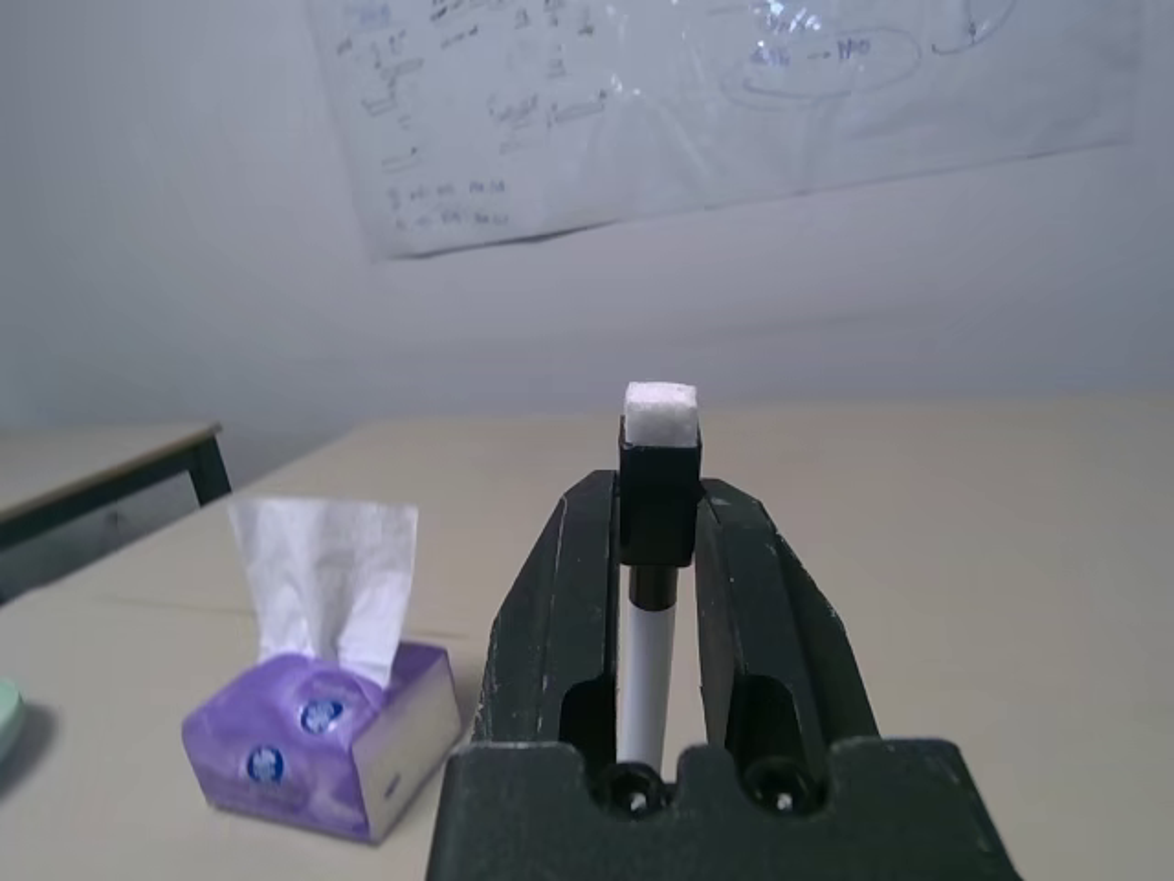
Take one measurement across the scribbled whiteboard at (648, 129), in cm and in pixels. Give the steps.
Physical size ≈ 148.1 cm
Edge pixels: (338, 129), (1132, 129)
Apparent size = 1132 − 338 = 794 px
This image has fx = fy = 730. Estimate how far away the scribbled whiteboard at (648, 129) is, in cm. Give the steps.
Distance from the camera = focal length × physical size ÷ apparent size = 730 × 148.1 ÷ 794 = 136.2 cm
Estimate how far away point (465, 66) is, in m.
1.438
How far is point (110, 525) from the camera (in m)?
2.139
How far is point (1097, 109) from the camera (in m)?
1.169
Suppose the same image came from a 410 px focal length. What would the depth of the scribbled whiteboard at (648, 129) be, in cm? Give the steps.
Distance from the camera = focal length × physical size ÷ apparent size = 410 × 148.1 ÷ 794 = 76.5 cm
